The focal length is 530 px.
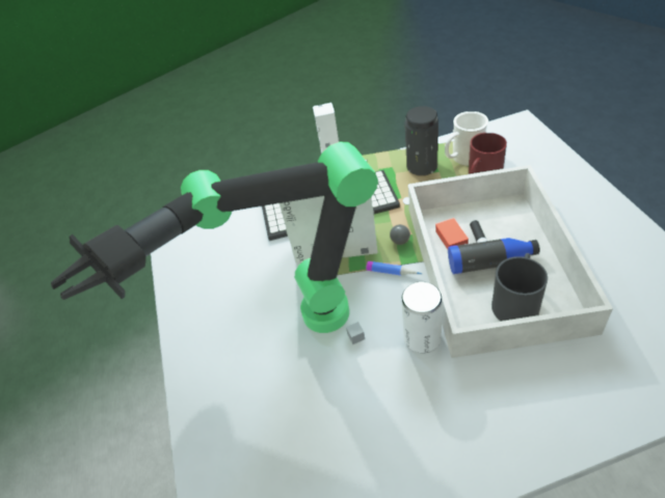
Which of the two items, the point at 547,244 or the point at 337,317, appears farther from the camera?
the point at 547,244

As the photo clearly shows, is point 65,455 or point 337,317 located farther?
point 65,455

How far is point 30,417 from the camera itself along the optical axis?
6.406ft

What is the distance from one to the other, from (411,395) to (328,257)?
266mm

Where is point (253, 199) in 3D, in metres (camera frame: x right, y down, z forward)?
(-0.124, -0.077, 0.829)

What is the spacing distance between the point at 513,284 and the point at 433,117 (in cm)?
40.7

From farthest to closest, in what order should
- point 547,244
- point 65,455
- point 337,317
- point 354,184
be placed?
point 65,455
point 547,244
point 337,317
point 354,184

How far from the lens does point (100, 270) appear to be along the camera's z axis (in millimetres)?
750

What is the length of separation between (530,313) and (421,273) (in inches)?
8.60

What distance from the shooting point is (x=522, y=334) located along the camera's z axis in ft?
2.854

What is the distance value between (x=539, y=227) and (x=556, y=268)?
110mm

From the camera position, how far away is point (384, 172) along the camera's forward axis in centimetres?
124.4

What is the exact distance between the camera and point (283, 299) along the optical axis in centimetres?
104.4

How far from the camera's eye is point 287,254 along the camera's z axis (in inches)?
44.29

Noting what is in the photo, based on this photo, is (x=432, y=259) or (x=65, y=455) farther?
(x=65, y=455)

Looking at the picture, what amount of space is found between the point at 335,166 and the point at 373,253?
1.165ft

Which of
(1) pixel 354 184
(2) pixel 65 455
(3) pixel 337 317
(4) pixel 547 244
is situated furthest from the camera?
(2) pixel 65 455

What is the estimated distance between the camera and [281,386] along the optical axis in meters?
0.913

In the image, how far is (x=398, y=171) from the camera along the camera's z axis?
126.0 cm

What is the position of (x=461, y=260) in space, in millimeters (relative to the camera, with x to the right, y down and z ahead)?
(243, 22, 985)

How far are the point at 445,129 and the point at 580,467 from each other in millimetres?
2290

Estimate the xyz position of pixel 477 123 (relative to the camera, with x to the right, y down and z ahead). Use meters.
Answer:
(0.340, -0.294, 1.232)

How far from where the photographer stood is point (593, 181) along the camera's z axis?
1154mm
